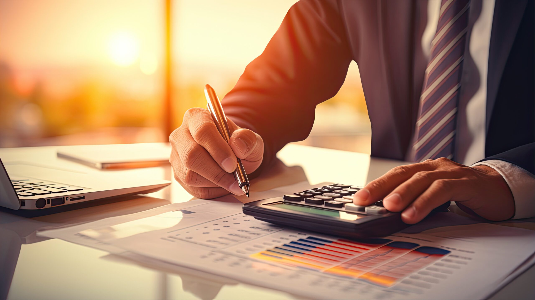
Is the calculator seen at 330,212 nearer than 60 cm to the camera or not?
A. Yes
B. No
A
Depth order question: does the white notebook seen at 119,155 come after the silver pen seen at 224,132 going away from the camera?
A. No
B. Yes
B
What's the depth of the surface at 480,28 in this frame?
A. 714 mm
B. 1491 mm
A
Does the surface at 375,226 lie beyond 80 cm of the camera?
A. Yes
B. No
B
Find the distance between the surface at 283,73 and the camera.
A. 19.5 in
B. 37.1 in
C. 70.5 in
B
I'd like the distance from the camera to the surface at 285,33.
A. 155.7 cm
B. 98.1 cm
B
